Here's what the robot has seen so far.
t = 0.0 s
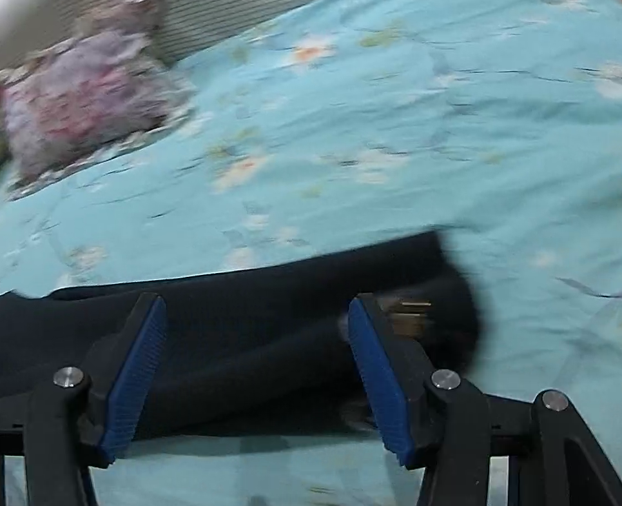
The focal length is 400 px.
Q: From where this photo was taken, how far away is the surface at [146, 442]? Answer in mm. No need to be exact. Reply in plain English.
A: Its depth is about 200 mm.
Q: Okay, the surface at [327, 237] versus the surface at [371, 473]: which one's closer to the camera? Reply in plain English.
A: The nearer one is the surface at [371, 473].
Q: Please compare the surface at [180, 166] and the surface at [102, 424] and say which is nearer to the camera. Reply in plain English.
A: The nearer one is the surface at [102, 424].
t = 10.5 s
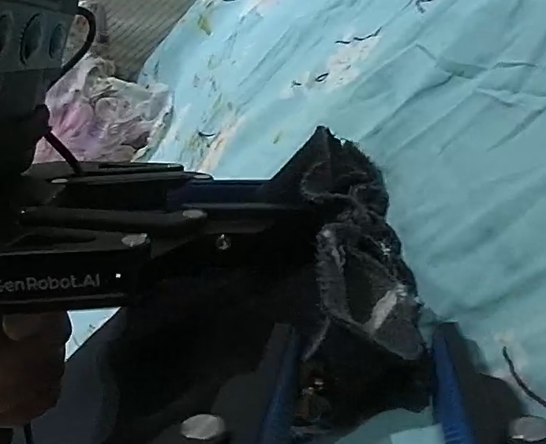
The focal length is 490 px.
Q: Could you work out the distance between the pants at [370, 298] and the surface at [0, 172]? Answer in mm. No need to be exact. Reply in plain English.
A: Close to 131 mm.
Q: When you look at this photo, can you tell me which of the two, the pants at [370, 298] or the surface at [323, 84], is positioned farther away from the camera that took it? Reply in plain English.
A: the surface at [323, 84]
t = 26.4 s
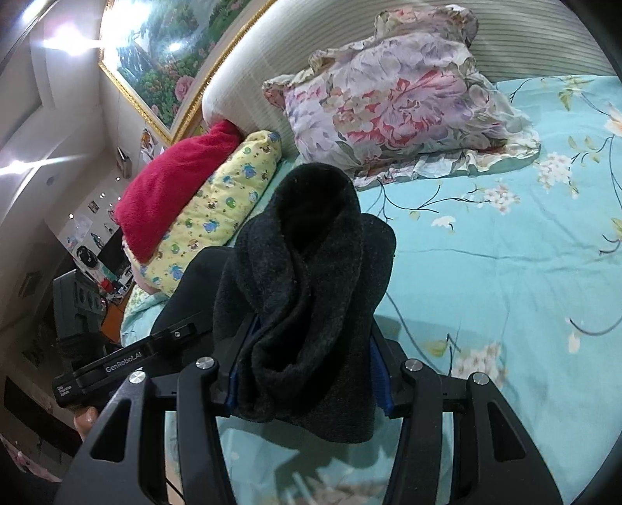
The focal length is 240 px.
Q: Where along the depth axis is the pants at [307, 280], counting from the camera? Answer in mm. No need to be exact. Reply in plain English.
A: Maybe 90 mm.
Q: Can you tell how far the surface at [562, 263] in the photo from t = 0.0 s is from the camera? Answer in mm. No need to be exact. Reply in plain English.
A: 182 mm or so.
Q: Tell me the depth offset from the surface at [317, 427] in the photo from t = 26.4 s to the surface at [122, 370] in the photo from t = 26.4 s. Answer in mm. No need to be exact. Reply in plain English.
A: Around 28 mm, I think.
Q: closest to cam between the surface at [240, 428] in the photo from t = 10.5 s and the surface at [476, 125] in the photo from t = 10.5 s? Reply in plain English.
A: It's the surface at [240, 428] in the photo from t = 10.5 s.
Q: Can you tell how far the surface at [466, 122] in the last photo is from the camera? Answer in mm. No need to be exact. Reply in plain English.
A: It's about 220 mm away.
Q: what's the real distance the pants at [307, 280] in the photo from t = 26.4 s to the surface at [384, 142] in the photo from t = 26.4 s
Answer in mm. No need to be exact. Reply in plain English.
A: Around 297 mm.
